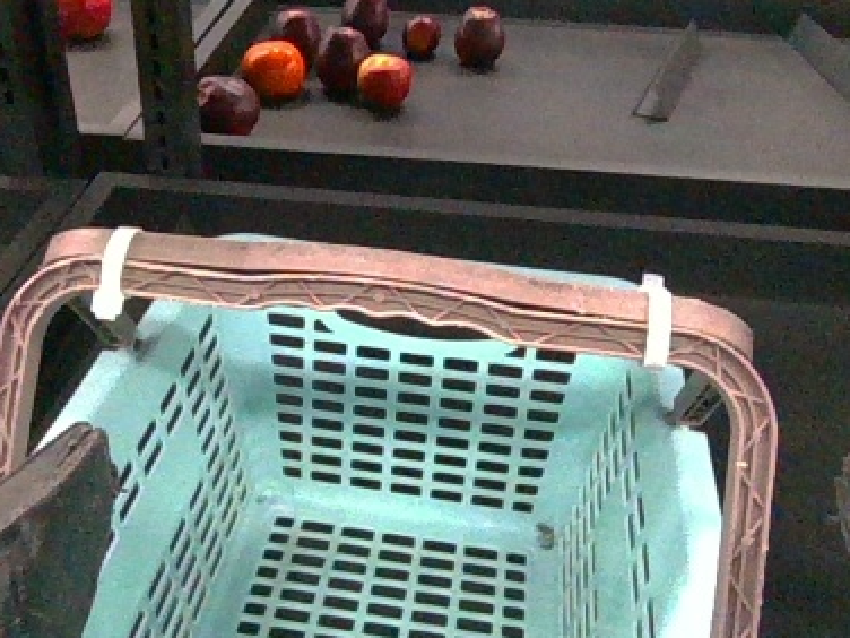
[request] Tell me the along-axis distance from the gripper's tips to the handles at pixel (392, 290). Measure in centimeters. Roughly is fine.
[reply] Something like 19 centimeters.
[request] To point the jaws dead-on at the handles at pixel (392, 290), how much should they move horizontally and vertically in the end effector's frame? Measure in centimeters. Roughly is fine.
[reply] Go 1 centimeter to the left and 10 centimeters down.
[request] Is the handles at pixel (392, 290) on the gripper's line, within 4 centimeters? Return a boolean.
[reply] False
